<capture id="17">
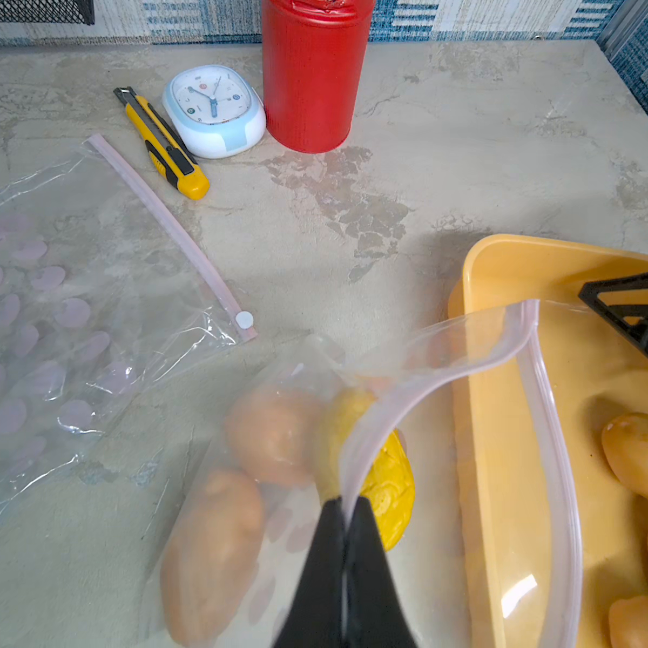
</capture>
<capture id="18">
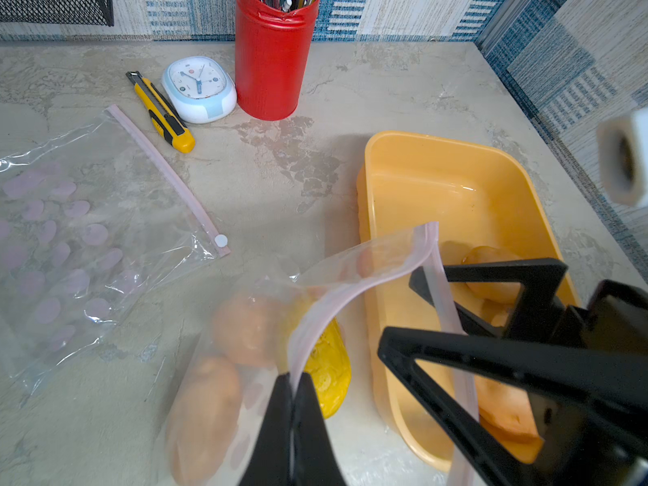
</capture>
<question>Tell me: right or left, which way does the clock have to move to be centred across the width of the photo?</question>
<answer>right</answer>
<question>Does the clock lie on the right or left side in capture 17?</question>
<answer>left</answer>
